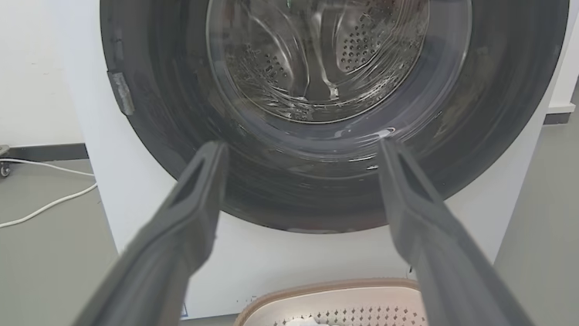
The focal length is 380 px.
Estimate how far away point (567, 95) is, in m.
1.29
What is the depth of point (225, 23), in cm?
42.3
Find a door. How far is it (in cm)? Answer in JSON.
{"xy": [151, 11], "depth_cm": 36.7}
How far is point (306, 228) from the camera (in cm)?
50.8
